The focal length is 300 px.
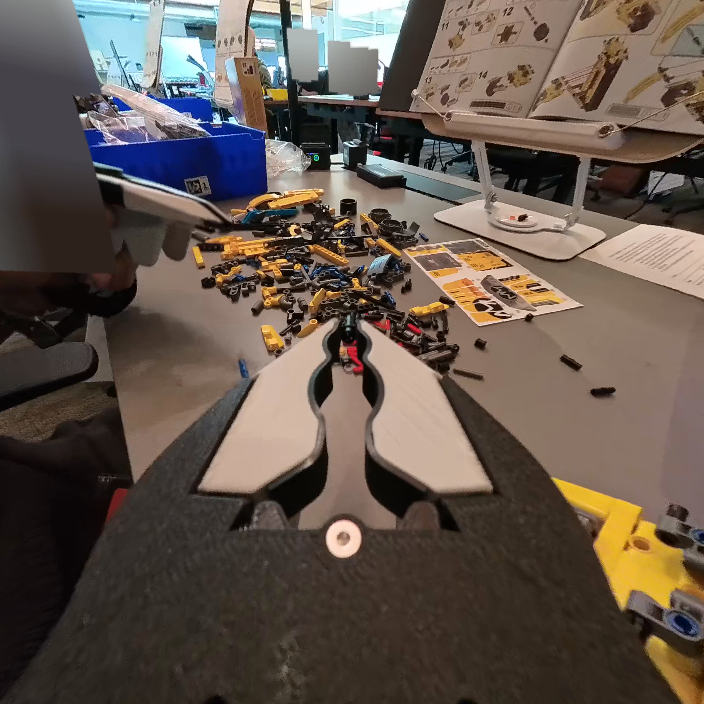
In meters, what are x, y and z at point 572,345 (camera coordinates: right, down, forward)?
(0.201, -0.006, 0.272)

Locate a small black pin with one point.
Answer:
(348, 328)

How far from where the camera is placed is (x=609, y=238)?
458 mm

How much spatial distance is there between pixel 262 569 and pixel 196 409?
195 mm

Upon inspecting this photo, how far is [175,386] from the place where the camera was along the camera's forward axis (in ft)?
0.760

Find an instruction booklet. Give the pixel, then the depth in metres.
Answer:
[553, 55], 0.321 metres

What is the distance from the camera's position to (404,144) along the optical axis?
2541 millimetres

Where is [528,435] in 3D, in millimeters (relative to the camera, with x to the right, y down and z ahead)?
(120, 57, 203)

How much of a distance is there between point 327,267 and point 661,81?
0.352 meters

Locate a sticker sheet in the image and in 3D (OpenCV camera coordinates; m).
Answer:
(491, 281), at (0.168, -0.086, 0.357)

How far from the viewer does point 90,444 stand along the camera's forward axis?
0.281 metres

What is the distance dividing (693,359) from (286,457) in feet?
1.196

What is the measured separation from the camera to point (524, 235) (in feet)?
1.493

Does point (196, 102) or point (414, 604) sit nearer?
point (414, 604)

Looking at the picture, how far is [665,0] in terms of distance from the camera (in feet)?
0.844

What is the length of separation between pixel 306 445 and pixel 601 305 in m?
0.381

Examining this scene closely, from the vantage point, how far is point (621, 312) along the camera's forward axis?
1.018 feet

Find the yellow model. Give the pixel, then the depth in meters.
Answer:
(629,553), 0.113 meters

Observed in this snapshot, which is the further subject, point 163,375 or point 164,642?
point 163,375

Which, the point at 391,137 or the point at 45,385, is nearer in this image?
the point at 45,385

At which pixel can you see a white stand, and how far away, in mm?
[534,235], 455 mm

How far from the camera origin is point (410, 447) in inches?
2.90
